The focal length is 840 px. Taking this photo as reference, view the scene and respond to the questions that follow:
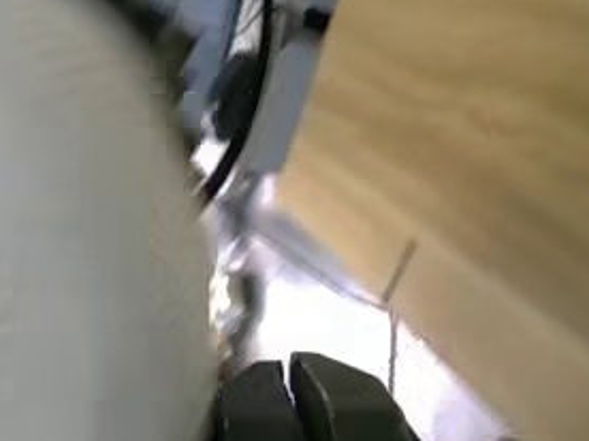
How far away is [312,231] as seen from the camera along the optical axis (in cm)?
69.0

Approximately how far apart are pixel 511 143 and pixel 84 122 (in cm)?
42.7

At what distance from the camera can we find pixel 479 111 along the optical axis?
0.507 meters

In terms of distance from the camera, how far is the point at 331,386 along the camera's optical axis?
78 millimetres

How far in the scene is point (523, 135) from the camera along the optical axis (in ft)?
1.507

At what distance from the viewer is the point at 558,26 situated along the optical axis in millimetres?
454

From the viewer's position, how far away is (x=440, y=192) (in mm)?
524

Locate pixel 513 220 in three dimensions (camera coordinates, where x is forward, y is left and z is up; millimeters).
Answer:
(447, -113, -1)

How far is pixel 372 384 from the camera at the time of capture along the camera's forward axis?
0.080 metres

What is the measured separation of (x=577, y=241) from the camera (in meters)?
0.400

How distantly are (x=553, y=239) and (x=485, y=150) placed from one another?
3.52 inches

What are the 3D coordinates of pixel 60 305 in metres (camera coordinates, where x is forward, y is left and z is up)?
(0.060, 0.017, -0.006)

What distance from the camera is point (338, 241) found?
2.101ft

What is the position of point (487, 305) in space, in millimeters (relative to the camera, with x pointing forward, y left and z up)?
(447, -101, -46)
